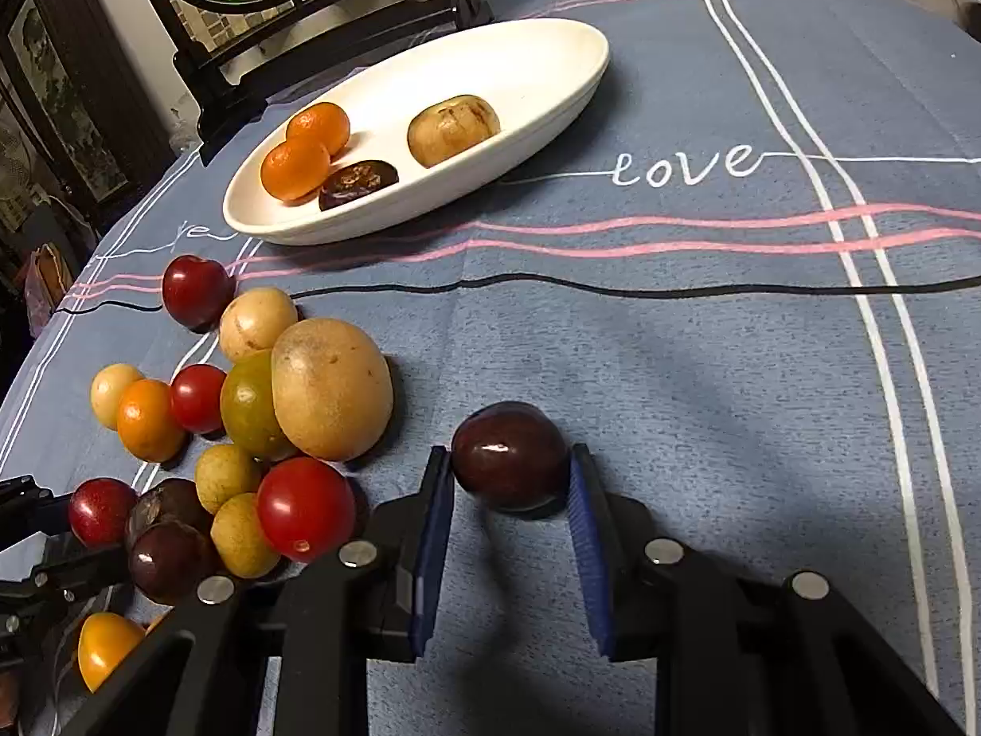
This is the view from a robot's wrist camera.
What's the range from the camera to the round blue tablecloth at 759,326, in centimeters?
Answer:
Estimated at 13.4 cm.
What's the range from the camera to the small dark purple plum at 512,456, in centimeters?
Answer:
Estimated at 11.1 cm.
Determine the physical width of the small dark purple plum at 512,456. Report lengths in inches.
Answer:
That'd be about 1.1 in.
